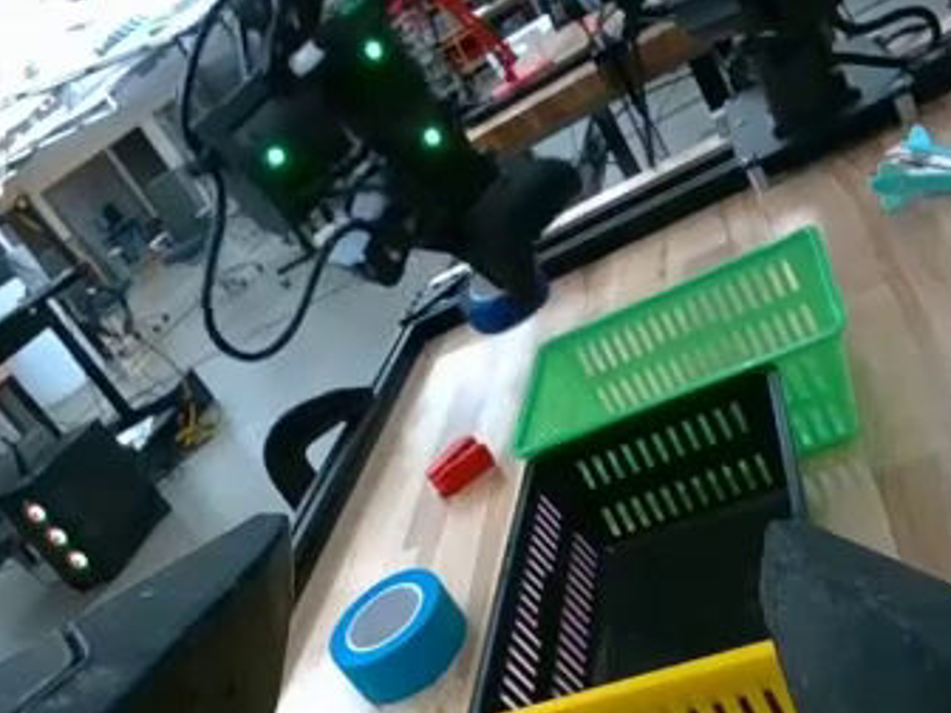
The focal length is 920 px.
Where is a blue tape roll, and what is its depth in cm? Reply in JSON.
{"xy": [400, 632], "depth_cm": 40.7}
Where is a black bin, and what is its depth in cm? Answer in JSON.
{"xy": [652, 505], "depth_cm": 40.1}
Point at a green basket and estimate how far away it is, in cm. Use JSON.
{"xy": [751, 315], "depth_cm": 45.9}
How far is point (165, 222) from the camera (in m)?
4.564
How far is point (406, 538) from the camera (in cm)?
53.4
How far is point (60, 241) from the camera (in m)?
4.328
